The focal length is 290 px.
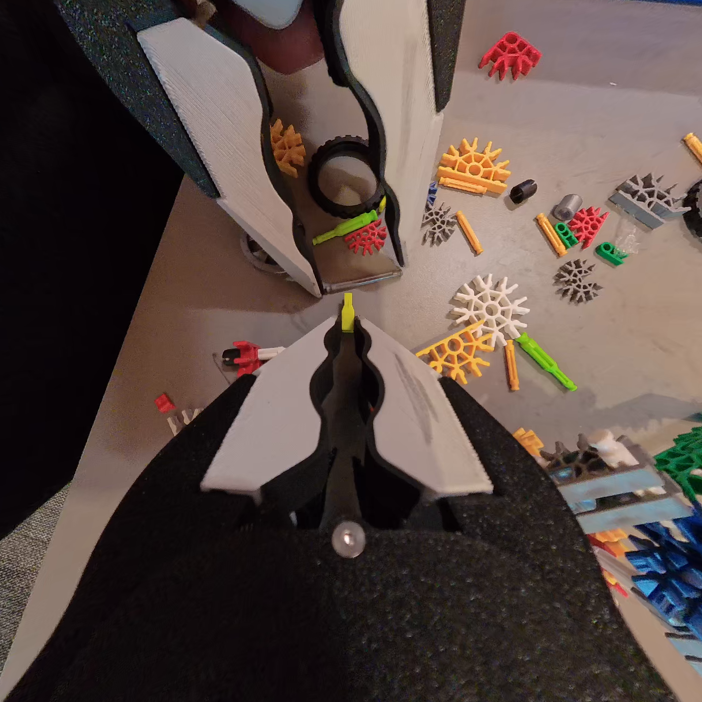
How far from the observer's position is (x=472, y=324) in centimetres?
15.2

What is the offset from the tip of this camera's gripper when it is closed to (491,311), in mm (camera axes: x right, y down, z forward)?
(73, -6, 2)

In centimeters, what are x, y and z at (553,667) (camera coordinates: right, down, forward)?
(2.7, 4.1, 3.9)

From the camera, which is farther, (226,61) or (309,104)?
(309,104)

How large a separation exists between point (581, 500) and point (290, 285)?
0.146 m

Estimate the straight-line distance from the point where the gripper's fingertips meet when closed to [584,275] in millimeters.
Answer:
123

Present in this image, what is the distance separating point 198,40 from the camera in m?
0.076

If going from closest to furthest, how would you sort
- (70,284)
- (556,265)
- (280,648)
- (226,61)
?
1. (280,648)
2. (226,61)
3. (70,284)
4. (556,265)

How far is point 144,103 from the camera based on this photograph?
3.26 inches

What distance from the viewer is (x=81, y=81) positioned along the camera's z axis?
0.447ft

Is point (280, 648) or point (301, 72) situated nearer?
point (280, 648)

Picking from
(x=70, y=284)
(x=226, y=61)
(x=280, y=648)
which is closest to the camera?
(x=280, y=648)

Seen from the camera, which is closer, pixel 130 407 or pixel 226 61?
pixel 226 61

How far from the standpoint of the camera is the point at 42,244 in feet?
0.409

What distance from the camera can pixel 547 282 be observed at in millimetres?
156

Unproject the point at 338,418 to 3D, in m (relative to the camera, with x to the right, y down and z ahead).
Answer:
(-0.006, 0.034, 0.150)

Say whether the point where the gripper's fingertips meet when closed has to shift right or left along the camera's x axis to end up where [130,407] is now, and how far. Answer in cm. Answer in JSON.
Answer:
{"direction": "left", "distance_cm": 11.4}

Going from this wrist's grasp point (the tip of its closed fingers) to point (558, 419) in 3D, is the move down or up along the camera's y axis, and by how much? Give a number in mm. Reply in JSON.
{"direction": "down", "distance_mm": 49}

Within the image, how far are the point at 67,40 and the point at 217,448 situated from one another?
0.201m

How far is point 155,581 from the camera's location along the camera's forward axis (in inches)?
1.82

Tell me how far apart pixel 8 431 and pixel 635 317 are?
0.985ft

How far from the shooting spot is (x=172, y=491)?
6.2cm

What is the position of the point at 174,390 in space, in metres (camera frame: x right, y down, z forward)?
(-0.091, 0.020, 0.153)

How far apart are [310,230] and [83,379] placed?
0.455ft

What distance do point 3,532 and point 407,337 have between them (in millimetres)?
225

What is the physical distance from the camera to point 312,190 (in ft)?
0.525

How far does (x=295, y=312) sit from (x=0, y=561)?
1312 millimetres
